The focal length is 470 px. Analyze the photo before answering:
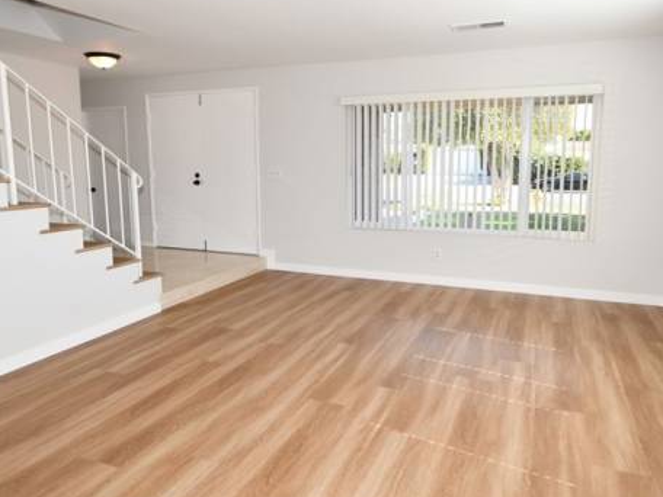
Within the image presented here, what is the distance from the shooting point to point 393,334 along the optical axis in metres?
3.86

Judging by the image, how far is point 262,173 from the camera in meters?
5.99

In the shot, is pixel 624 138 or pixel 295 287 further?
pixel 295 287

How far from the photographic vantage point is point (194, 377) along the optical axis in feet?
10.2

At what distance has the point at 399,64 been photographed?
5099mm

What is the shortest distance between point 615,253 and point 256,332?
3.49 meters

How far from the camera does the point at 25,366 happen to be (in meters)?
3.28

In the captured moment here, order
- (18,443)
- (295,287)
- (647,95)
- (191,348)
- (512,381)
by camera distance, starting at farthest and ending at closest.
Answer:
(295,287) > (647,95) > (191,348) > (512,381) > (18,443)

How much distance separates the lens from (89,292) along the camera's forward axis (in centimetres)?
372

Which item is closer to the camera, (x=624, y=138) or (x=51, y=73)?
(x=624, y=138)

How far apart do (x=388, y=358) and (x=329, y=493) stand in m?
1.45

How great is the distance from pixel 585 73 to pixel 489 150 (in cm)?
110

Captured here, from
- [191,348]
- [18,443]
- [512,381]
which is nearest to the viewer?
[18,443]

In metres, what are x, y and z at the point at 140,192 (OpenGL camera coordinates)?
(-2.70, 0.81, -6.71)

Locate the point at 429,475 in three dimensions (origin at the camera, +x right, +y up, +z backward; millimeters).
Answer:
(437, -1001, -2145)

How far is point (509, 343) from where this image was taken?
12.0ft

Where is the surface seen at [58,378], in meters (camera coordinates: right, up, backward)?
(-1.75, -0.83, -3.11)

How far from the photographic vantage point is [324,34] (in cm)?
414

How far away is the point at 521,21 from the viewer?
368cm

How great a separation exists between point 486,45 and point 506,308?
2.56 meters

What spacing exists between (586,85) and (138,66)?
4.94 m

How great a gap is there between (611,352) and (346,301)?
7.56 feet
